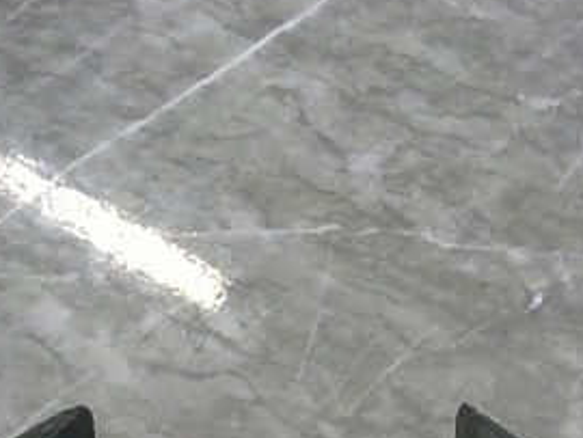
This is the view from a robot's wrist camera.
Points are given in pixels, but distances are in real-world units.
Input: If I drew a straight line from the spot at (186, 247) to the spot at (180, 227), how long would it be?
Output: approx. 0.9 cm
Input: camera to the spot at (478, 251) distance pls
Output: approx. 33.8 cm
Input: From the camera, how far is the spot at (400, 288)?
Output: approx. 33.4 cm
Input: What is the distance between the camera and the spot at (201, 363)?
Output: approx. 32.7 cm
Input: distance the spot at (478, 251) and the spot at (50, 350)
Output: approx. 17.3 cm
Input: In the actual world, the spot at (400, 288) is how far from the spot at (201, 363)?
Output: approx. 8.3 cm
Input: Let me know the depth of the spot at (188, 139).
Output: approx. 35.6 cm
